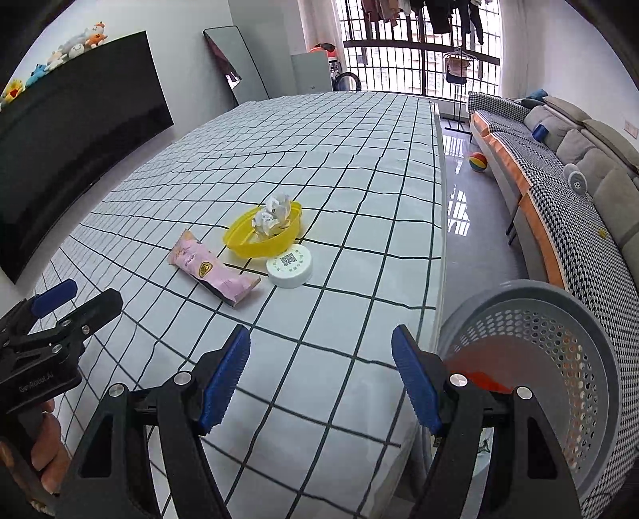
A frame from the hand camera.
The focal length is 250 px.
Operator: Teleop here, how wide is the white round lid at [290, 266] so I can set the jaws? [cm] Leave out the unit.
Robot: 3.8
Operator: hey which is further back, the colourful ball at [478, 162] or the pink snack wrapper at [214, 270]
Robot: colourful ball
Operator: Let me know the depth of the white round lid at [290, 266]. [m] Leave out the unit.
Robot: 0.191
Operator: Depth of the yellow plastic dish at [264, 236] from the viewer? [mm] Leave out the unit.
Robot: 202
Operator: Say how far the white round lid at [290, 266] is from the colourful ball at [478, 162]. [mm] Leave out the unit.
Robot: 2134
